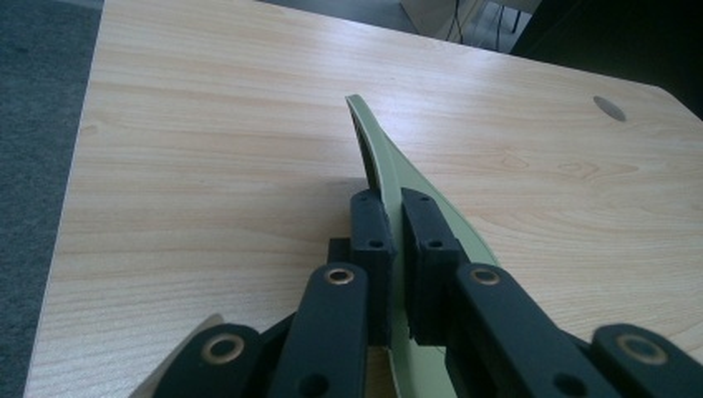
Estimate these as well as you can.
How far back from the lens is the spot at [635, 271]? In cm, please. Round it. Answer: 27 centimetres
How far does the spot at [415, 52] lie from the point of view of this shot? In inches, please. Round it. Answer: 14 inches
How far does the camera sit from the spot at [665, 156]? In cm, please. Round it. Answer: 43 centimetres
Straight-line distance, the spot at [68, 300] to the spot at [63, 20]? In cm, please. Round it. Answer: 140 centimetres
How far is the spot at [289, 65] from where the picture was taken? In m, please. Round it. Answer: 0.28 metres
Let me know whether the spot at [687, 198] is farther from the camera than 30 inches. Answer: no
